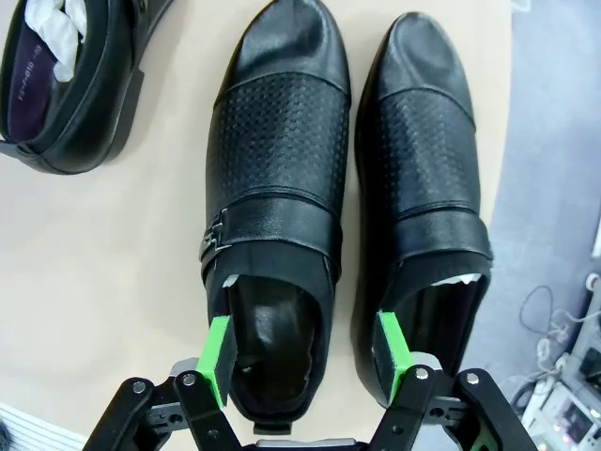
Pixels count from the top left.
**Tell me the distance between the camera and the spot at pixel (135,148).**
22.4 centimetres

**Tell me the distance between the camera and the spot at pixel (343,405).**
29.6 centimetres

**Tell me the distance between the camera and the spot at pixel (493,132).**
23.7 centimetres

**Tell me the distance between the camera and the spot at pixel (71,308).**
25.2 centimetres

